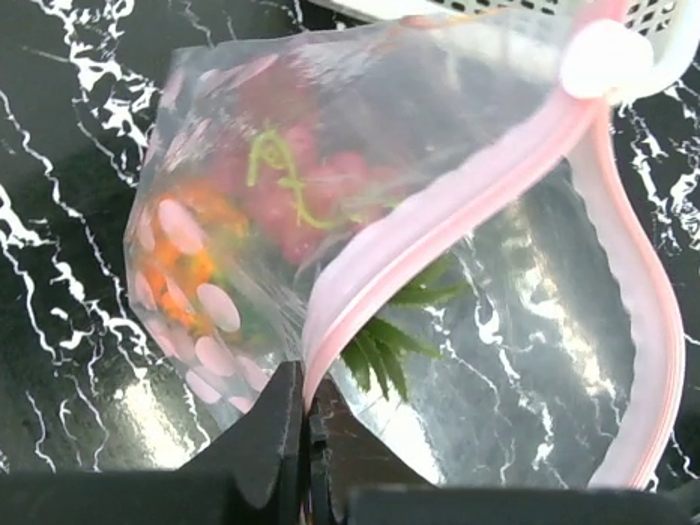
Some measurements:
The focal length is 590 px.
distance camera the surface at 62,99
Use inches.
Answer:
about 15.3 inches
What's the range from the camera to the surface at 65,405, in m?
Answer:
about 0.381 meters
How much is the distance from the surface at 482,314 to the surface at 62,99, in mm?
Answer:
about 306 millimeters
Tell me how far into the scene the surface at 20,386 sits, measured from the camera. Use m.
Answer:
about 0.377 meters
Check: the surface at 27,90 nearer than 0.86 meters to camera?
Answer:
yes
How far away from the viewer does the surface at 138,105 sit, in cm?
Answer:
about 39.5 centimeters
